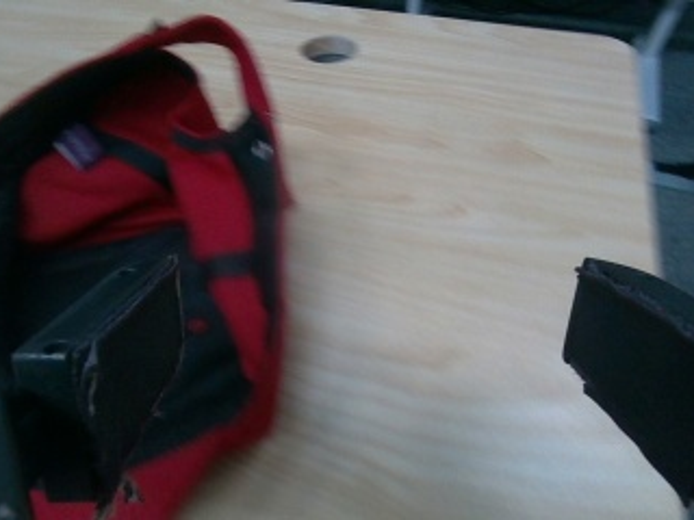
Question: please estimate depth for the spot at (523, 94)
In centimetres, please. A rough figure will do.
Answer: Approx. 37 cm.

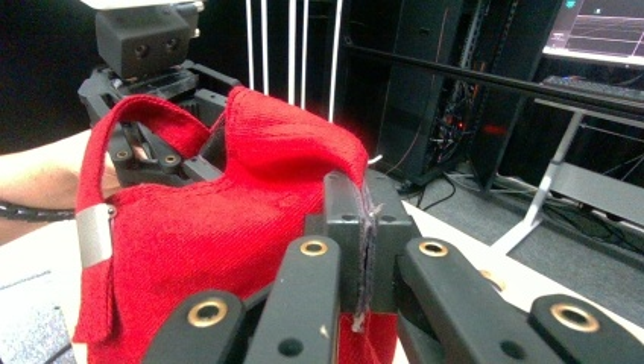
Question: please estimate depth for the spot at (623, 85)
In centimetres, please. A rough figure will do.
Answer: Approx. 130 cm.

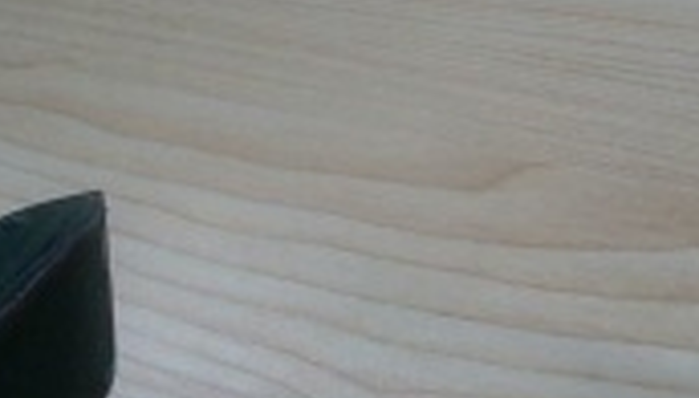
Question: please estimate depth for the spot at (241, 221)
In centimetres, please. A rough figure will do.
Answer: Approx. 19 cm.

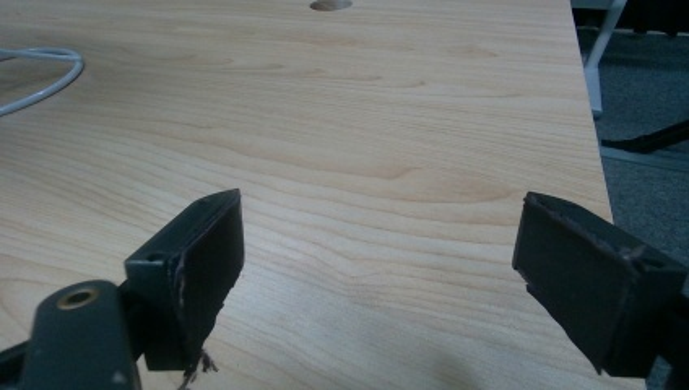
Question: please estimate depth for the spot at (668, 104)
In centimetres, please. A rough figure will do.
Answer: Approx. 128 cm.

